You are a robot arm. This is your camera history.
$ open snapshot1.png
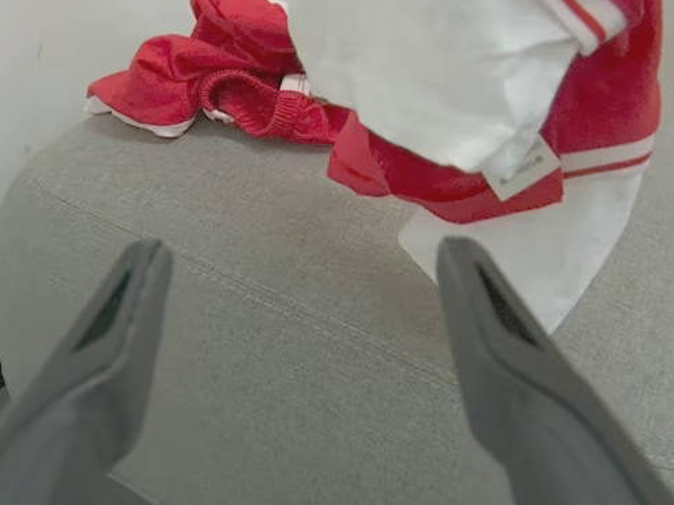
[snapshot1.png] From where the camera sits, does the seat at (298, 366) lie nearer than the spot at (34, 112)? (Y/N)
Y
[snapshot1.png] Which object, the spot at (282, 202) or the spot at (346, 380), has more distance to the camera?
the spot at (282, 202)
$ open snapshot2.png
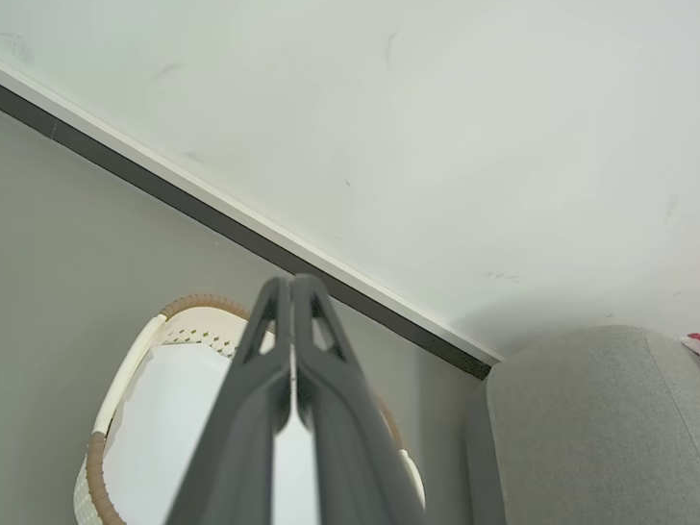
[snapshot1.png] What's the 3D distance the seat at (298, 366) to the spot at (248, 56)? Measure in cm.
22.6 cm
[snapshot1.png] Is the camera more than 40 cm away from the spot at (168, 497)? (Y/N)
Y
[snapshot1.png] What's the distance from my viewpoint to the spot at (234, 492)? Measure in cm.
44.8 cm
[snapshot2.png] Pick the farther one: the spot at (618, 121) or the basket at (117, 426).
the spot at (618, 121)
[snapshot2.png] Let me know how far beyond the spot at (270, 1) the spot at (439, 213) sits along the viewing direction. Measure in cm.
19.0 cm
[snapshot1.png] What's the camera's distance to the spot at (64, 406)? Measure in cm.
7.5 cm
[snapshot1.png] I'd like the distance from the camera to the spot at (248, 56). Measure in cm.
47.3 cm
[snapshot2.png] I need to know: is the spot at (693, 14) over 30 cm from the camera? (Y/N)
Y
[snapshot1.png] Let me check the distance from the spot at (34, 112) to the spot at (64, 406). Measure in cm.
63.1 cm
